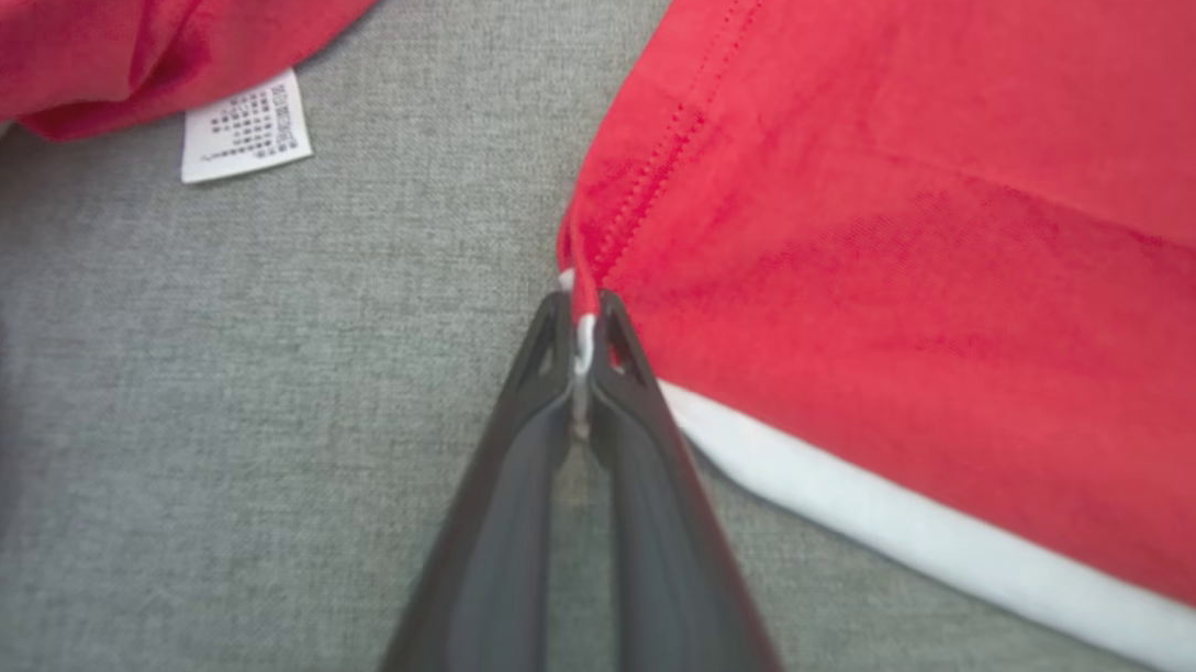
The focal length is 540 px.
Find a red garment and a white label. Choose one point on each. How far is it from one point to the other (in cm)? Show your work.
Red garment: at (77, 17), depth ≈ 8.4 cm
White label: at (243, 134), depth ≈ 11.5 cm
Offset in the image plane ≈ 1.5 cm
Depth offset = 11.5 - 8.4 = 3.1 cm
Total distance = √(offset in the image plane² + depth offset²) = √(1.5² + 3.1²) = 3.4 cm
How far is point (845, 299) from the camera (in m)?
0.10
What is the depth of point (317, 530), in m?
0.09
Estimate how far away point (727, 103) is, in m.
0.12
